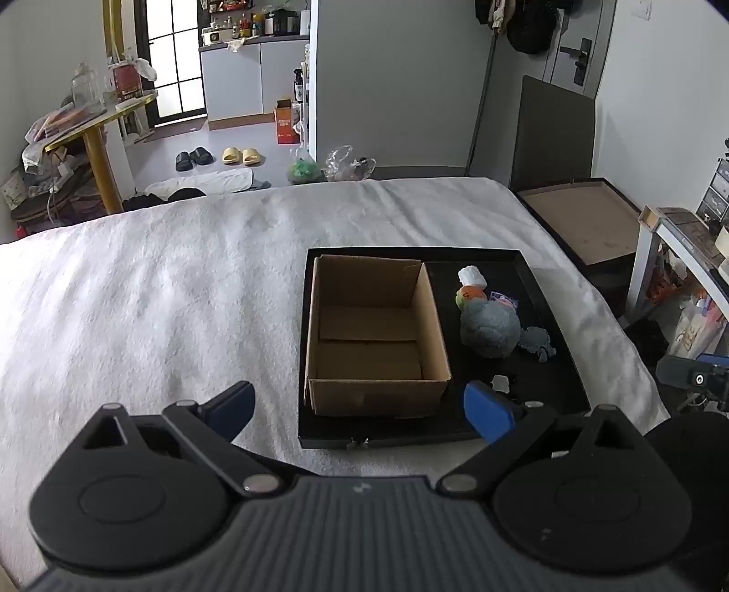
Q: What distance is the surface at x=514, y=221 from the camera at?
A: about 724 millimeters
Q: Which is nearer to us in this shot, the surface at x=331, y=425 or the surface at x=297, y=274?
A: the surface at x=331, y=425
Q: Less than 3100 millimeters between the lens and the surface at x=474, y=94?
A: yep
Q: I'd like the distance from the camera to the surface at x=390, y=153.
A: about 1673 millimeters
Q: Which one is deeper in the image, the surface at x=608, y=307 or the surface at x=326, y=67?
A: the surface at x=326, y=67
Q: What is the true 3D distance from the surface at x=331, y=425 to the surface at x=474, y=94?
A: about 1811 millimeters
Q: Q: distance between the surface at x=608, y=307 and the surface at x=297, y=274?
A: about 605 millimeters
